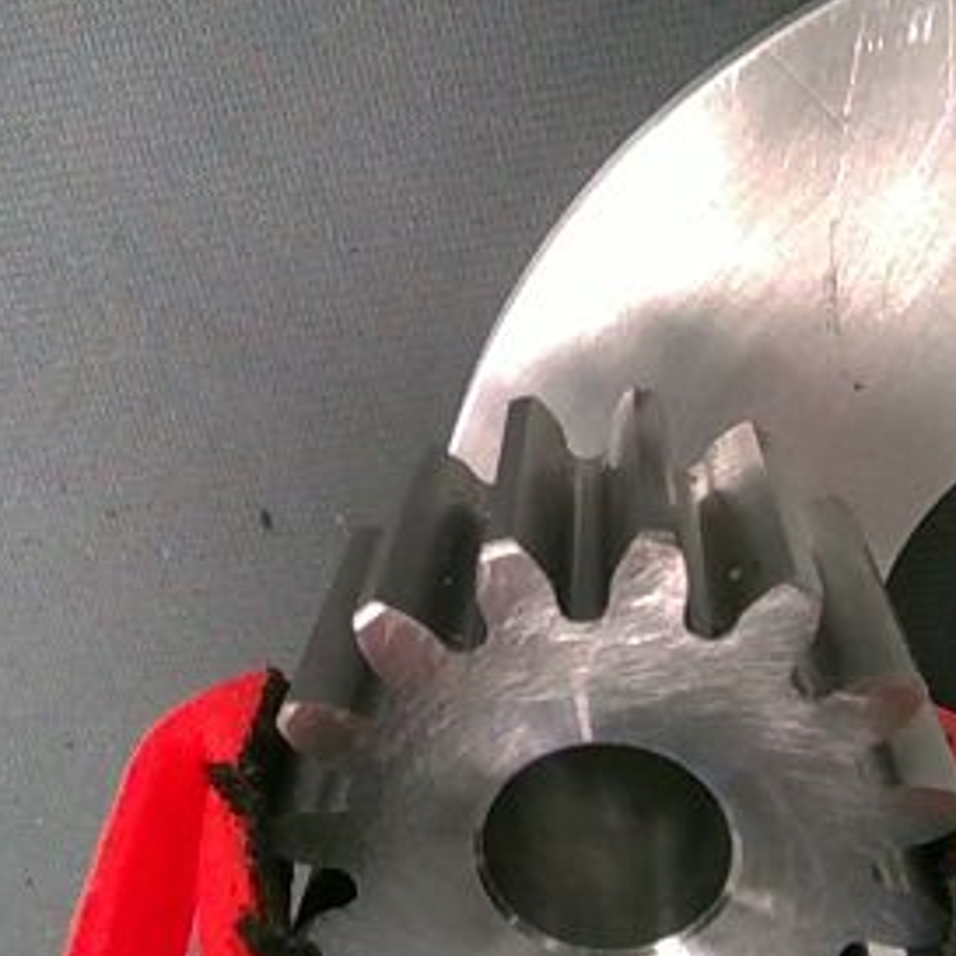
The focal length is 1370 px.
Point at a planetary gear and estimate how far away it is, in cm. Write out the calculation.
Position in the image: (618, 821)
Edges: (345, 871), (901, 638)
Span in the image = sqrt((901 - 345)**2 + (871 - 638)**2) = 603 px
Physical span ~ 3.6 cm
Distance from the camera = focal length * physical span / span in the image = 1370 * 3.6 / 603 = 8.2 cm
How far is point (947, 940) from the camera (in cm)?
8.0
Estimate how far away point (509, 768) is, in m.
0.08
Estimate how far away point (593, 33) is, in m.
0.12
